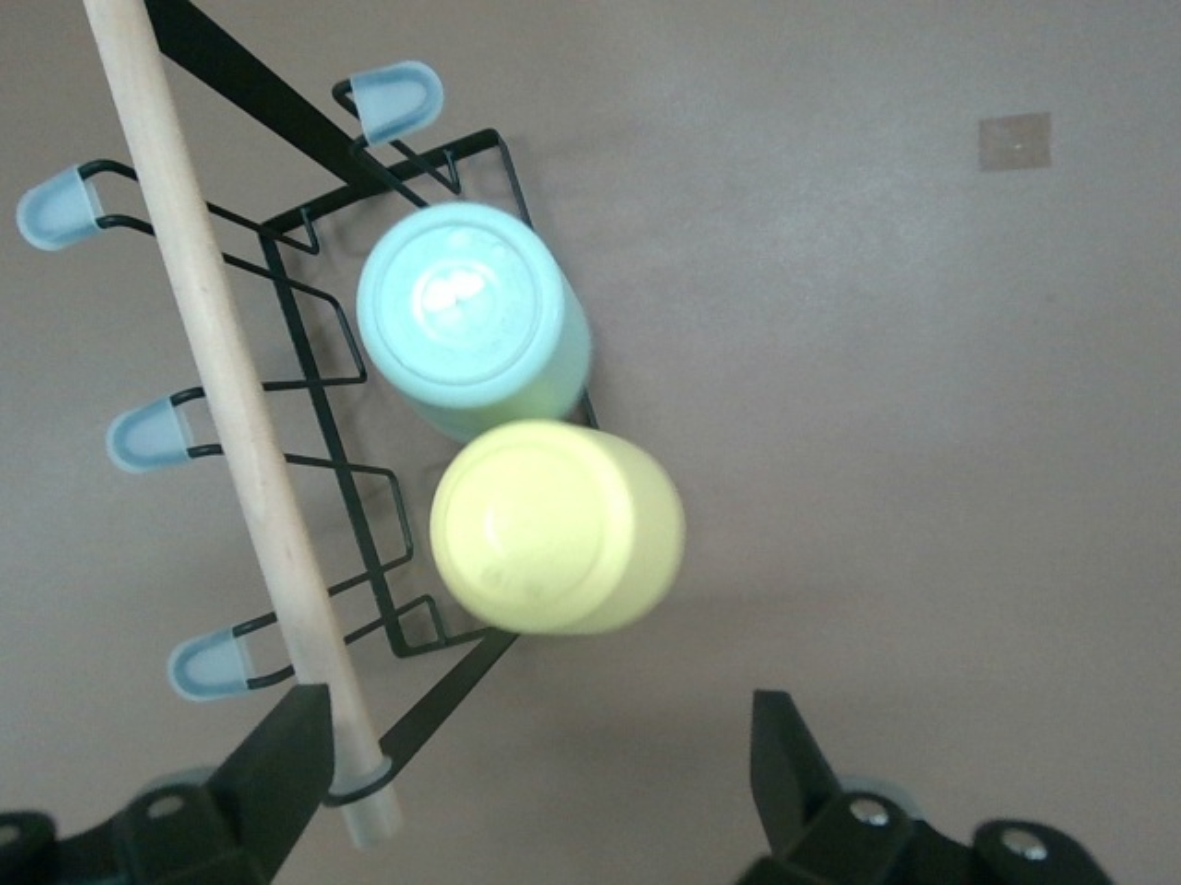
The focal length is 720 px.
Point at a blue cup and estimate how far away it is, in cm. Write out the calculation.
Position in the image: (469, 312)
Opposite edges: (416, 212), (519, 419)
Size in pixels = √((519 − 416)² + (419 − 212)²) = 231 px
Real size ≈ 6.2 cm
Distance = focal length × real size / size in pixels = 720 × 6.2 / 231 = 19.3 cm
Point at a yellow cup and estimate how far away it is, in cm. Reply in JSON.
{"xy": [556, 517], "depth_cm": 17.5}
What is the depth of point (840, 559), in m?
0.33
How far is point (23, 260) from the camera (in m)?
0.38
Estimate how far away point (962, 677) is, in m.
0.32
